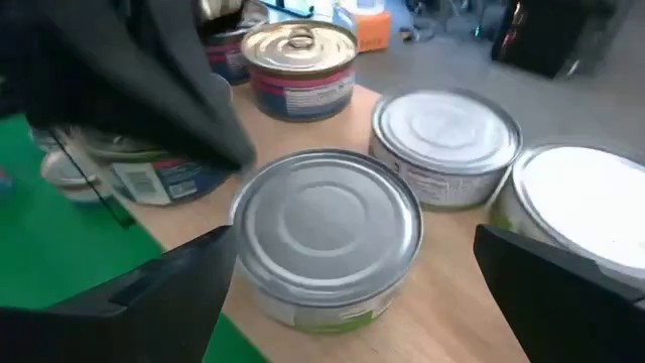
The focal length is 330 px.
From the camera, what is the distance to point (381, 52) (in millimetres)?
2409

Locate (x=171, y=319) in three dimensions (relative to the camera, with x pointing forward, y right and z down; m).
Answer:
(0.071, -0.035, 0.030)

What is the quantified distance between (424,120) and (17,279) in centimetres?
40.2

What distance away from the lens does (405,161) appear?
0.17m

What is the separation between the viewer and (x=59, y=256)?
333 mm

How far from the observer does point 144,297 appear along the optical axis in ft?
0.20

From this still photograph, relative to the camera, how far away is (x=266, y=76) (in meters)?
0.22

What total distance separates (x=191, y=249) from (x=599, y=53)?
122.97 inches

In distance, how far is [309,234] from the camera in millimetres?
131

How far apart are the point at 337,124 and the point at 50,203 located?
1.203 feet

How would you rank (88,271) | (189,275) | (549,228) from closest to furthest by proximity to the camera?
(189,275) → (549,228) → (88,271)

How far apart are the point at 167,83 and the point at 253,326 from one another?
10.7 centimetres

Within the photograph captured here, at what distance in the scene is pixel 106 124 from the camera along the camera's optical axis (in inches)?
4.36

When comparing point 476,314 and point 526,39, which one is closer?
point 476,314

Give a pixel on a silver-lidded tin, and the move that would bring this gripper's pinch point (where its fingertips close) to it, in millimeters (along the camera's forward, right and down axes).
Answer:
(328, 232), offset (23, -11, 1)

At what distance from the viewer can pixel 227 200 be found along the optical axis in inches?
7.70

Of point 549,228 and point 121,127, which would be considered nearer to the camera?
point 121,127

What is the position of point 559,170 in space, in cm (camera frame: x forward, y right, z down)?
(16.7, 11.9, -0.6)
